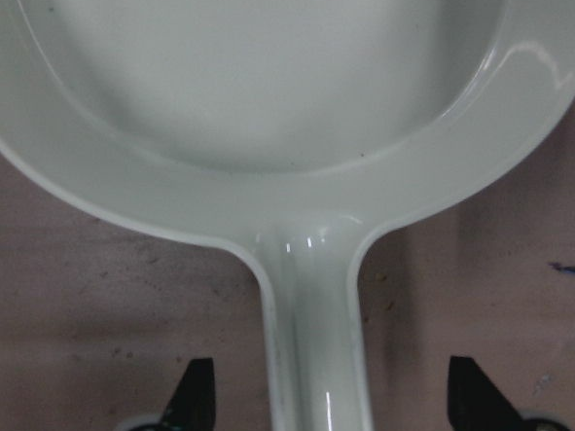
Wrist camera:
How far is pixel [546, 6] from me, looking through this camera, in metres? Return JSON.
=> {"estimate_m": 0.163}
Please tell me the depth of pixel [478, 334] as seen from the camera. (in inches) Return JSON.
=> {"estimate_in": 8.5}
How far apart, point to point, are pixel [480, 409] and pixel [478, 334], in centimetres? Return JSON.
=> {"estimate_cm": 10.3}
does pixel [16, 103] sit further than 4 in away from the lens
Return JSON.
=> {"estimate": true}
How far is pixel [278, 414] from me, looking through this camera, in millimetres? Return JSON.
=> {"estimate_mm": 134}
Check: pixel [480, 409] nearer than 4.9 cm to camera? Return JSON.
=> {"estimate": false}
